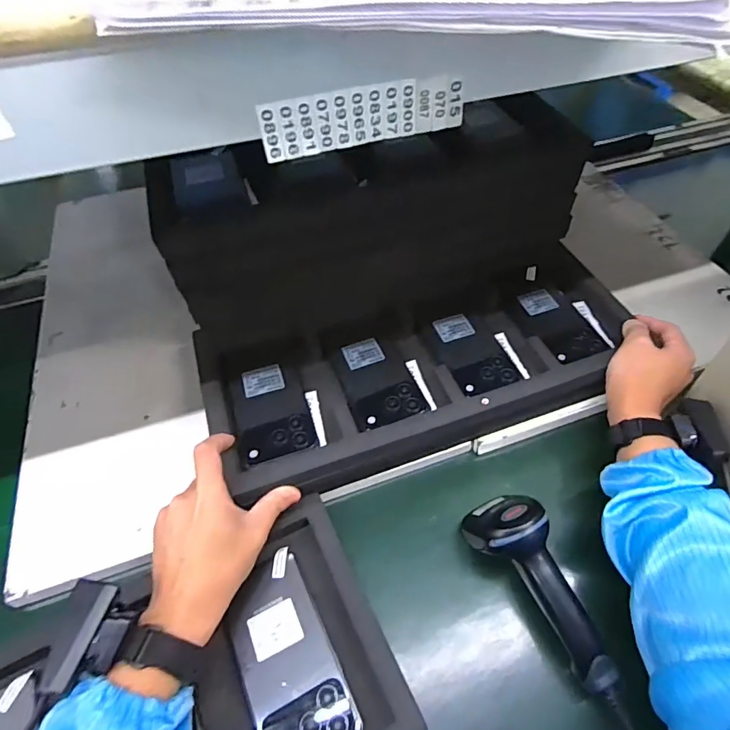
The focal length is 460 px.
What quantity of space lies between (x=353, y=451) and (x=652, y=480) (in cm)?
26.9

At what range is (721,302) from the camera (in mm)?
620

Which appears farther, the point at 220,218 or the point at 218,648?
the point at 220,218

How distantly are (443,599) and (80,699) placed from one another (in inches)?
11.35

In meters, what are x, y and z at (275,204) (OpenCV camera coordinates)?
(-0.096, -0.175, 0.522)

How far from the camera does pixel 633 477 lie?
402mm

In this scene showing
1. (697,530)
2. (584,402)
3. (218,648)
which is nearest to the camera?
(697,530)

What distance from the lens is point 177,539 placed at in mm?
363

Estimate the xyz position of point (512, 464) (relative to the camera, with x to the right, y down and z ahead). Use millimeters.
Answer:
(171, 115, 514)

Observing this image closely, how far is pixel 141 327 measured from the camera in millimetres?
634

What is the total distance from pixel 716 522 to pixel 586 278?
34.6 centimetres

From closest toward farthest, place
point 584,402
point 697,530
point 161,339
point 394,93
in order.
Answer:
point 394,93 → point 697,530 → point 584,402 → point 161,339

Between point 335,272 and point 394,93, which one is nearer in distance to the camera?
point 394,93

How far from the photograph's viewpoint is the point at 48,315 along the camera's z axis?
26.75 inches

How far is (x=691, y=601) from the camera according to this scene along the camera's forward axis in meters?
0.30

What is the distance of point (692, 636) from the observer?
29.1cm

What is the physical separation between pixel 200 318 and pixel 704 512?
501 mm

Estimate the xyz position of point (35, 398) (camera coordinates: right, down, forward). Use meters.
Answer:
(-0.391, 0.042, 0.577)

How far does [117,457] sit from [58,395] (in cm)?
13.5

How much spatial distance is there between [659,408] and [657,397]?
11 millimetres

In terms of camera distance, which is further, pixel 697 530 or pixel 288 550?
pixel 288 550

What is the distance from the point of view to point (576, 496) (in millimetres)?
503

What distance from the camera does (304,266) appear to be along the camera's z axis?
1.742ft
